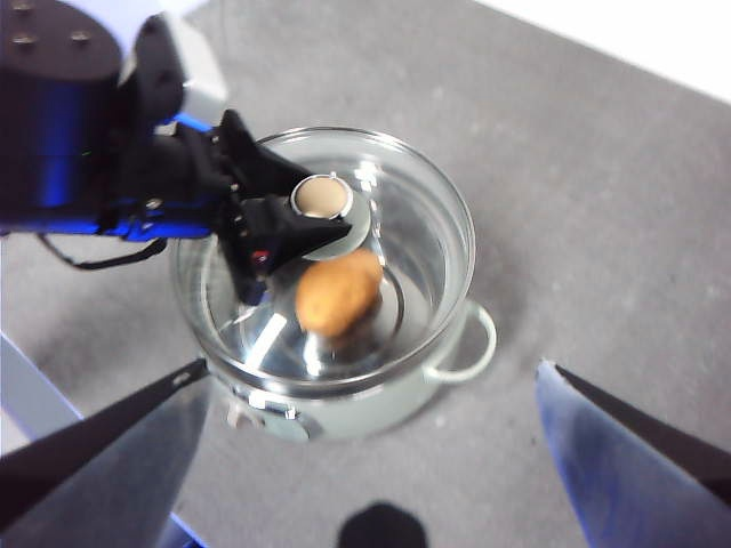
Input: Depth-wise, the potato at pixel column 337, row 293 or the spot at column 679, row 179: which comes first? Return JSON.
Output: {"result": "potato at pixel column 337, row 293"}
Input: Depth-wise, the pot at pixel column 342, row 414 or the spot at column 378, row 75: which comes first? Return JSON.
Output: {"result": "pot at pixel column 342, row 414"}
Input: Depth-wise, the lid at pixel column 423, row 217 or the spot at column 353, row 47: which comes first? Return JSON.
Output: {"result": "lid at pixel column 423, row 217"}
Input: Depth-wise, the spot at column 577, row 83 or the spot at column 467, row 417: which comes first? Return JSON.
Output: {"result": "spot at column 467, row 417"}
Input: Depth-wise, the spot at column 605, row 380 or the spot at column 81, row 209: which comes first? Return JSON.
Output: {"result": "spot at column 81, row 209"}
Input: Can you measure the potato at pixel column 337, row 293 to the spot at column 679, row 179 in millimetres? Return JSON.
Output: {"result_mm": 437}
